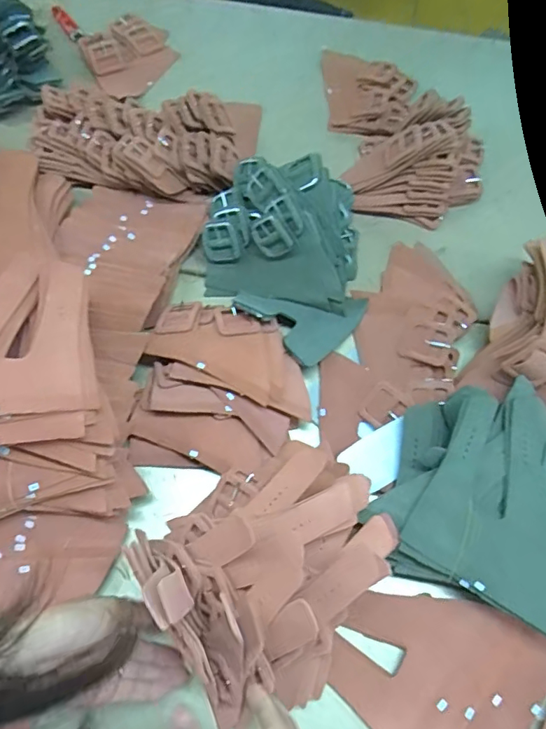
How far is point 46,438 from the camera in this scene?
42.9 centimetres

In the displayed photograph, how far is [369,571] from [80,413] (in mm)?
274

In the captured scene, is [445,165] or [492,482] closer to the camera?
[492,482]

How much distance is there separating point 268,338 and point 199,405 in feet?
0.34

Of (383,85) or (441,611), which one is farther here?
(383,85)

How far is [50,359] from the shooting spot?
1.450 feet

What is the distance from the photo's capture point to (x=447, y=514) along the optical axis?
46.8 centimetres

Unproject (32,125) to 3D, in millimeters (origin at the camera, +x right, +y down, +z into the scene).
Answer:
(-331, -329, 699)

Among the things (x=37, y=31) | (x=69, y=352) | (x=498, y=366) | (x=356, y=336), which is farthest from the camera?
(x=37, y=31)

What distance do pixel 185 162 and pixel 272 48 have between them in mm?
284

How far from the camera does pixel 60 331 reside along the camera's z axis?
0.45 metres

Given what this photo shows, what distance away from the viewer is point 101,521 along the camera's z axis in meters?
0.49

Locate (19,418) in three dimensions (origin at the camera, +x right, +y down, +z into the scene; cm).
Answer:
(-21.1, 4.5, 42.2)

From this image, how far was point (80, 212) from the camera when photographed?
643 millimetres

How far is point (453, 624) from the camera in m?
0.48

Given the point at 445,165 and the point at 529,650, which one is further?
the point at 445,165

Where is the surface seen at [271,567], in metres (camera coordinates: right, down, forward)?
(-0.001, 0.162, 0.405)

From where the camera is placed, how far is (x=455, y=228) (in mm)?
665

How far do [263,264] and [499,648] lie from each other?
1.508 feet

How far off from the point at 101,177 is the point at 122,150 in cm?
5.5

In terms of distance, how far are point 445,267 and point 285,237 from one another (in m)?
0.22

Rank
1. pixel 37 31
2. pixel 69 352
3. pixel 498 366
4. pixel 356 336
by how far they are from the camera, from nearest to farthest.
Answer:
pixel 69 352 < pixel 498 366 < pixel 356 336 < pixel 37 31

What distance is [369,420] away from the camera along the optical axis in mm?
550
